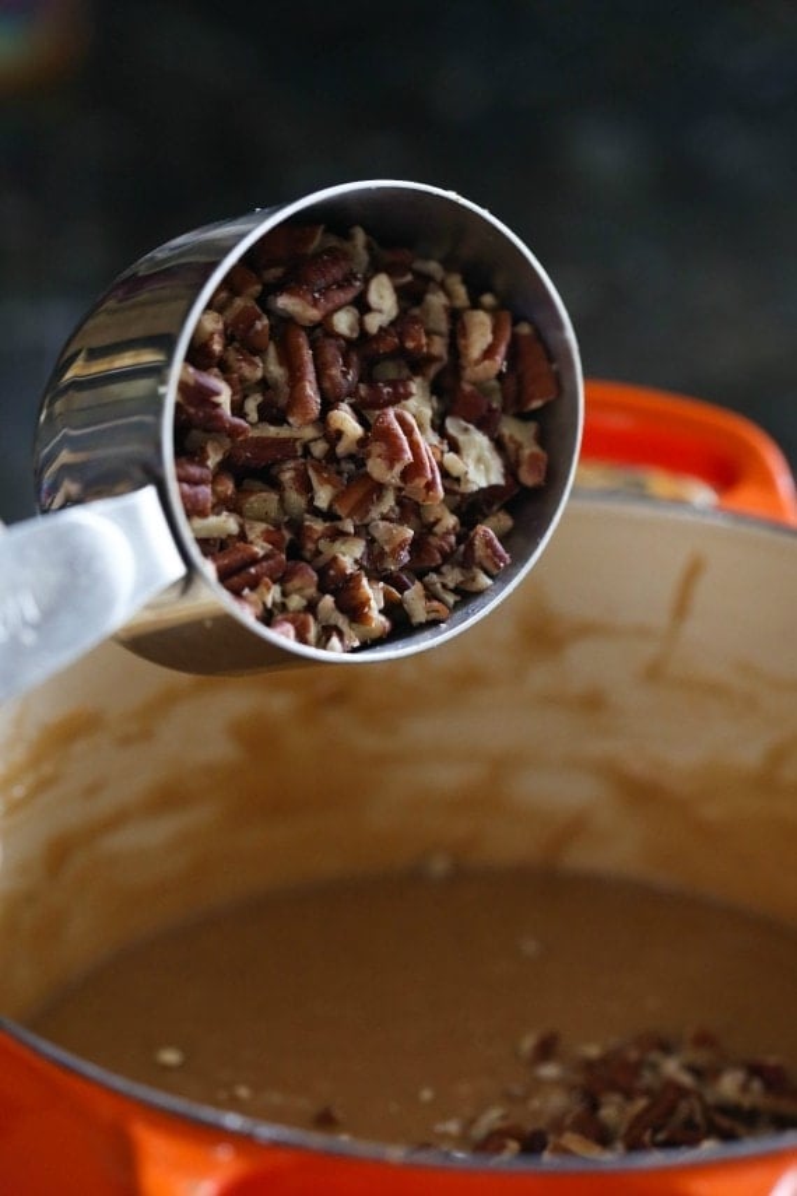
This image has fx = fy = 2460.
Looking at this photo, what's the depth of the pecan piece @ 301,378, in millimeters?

370 millimeters

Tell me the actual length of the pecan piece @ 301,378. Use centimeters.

1.5 centimeters

